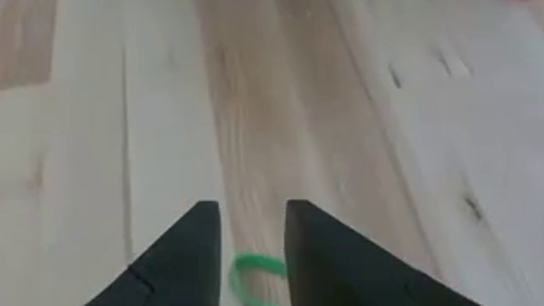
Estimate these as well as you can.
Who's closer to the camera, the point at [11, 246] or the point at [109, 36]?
The point at [11, 246]

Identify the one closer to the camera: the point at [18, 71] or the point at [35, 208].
The point at [35, 208]

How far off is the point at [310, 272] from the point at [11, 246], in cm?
19.7 cm

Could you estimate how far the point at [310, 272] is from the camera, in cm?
9.1 cm

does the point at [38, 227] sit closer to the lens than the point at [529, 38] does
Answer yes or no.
Yes

